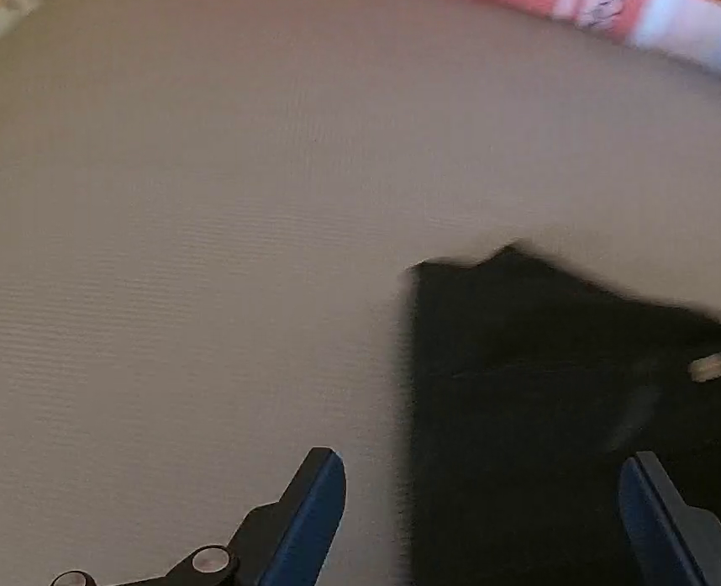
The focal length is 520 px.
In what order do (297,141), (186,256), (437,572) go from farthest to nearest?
(297,141) → (186,256) → (437,572)

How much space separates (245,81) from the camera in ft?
1.093

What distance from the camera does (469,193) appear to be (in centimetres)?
28.0

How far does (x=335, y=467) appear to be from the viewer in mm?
114

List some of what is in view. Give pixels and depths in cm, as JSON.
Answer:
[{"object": "bed", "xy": [139, 257], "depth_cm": 24.9}]

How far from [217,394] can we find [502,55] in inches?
12.95

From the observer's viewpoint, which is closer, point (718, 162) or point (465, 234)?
point (465, 234)

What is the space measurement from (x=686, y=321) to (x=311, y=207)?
0.195m

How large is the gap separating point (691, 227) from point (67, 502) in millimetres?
374

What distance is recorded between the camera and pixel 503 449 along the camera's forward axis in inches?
7.17

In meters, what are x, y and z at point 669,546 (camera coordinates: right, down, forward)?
(0.053, 0.046, 0.072)

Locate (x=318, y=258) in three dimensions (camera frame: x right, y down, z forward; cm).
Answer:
(-2.1, -1.7, 25.2)

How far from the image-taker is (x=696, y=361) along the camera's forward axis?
18.9cm

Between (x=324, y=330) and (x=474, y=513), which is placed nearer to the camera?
(x=474, y=513)

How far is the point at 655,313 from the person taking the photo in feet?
0.665

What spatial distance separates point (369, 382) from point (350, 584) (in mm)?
84

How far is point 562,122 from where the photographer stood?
32.7 centimetres

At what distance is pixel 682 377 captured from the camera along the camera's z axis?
187 millimetres
